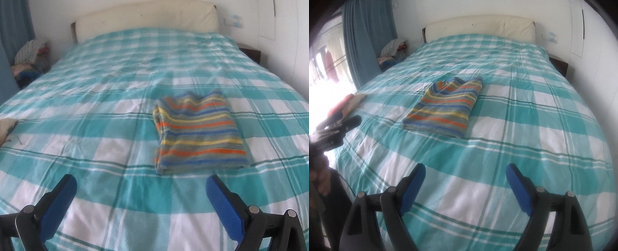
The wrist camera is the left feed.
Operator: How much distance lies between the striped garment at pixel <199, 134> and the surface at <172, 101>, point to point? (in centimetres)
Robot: Approx. 14.5 centimetres
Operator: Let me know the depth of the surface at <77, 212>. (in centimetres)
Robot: Approx. 21.0 centimetres
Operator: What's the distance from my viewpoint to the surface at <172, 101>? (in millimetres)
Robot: Approx. 431 millimetres
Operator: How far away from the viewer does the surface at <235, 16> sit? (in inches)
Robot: Approx. 53.3 inches
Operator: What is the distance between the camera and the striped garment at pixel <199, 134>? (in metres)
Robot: Approx. 0.322 metres
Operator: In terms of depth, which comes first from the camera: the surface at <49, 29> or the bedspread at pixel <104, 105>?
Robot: The bedspread at pixel <104, 105>
